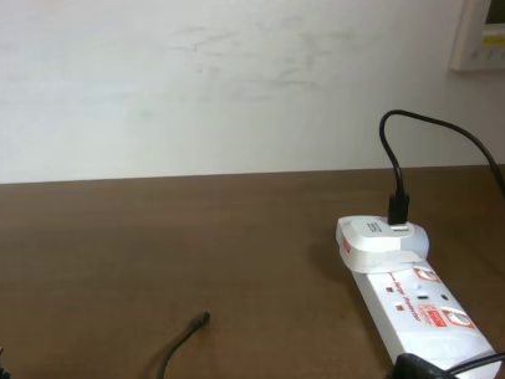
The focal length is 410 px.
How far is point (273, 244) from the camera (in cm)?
45.2
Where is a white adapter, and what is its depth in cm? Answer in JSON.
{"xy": [428, 329], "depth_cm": 29.4}
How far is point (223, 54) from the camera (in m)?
0.540
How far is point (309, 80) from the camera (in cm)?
55.4
